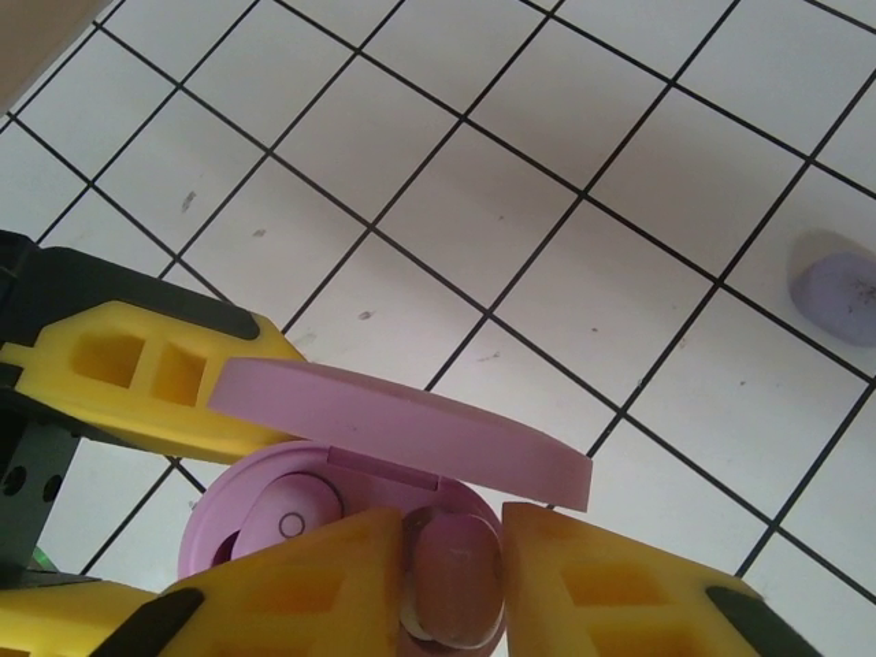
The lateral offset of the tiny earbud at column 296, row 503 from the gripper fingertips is 25 mm left.
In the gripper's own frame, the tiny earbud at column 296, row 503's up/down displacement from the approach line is 8 mm up.
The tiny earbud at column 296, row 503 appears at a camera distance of 89 mm.
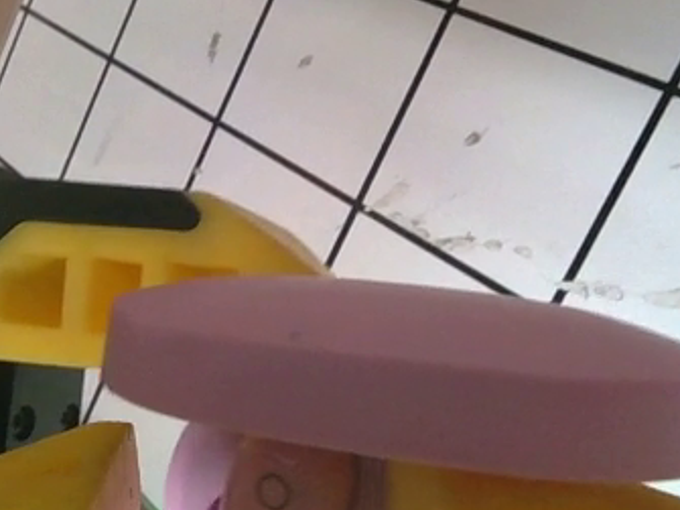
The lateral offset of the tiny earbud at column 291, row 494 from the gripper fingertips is 3 mm right.
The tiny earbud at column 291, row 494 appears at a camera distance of 87 mm.
